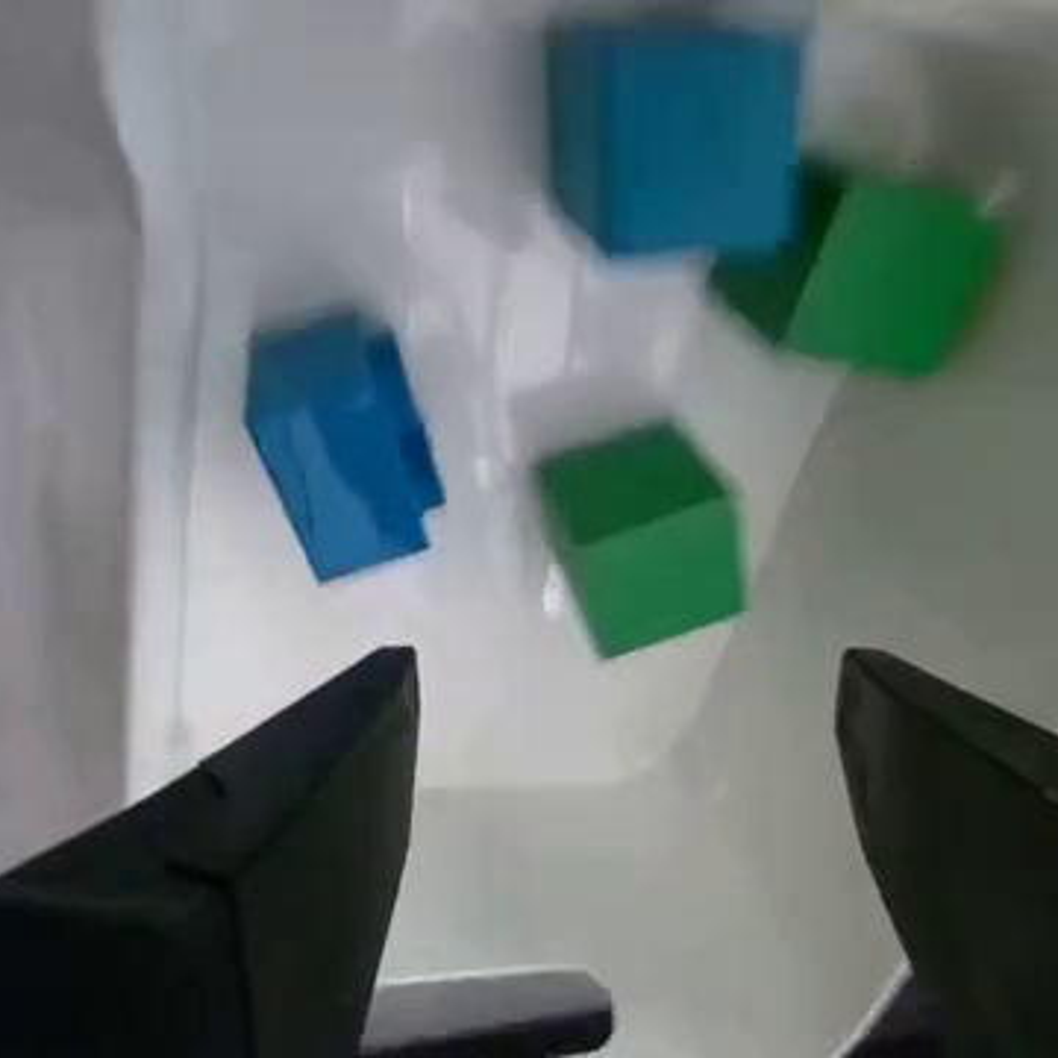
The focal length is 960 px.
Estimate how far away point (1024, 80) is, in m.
0.145
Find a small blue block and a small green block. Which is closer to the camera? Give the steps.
Small blue block: at (336, 424), depth ≈ 14.1 cm
Small green block: at (636, 498), depth ≈ 17.8 cm
Compare the depths: 14.1 < 17.8
Answer: small blue block
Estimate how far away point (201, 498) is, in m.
0.179
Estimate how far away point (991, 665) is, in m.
0.159
